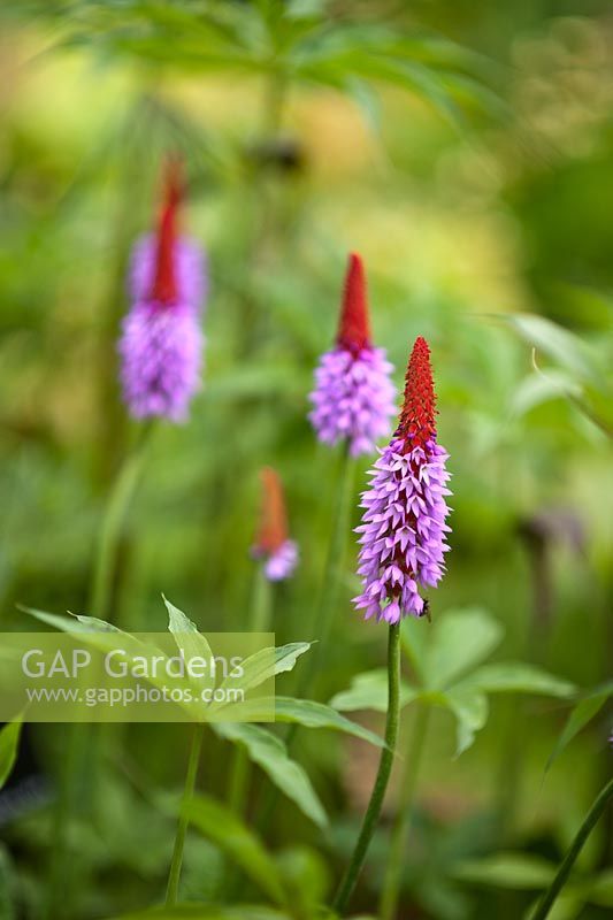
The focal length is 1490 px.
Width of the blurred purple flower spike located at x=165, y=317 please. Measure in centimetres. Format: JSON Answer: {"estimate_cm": 3}
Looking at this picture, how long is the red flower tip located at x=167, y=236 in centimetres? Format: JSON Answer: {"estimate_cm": 6}
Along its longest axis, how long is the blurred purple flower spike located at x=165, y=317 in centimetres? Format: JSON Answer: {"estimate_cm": 11}
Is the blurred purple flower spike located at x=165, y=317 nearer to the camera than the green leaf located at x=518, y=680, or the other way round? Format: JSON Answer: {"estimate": "green leaf"}
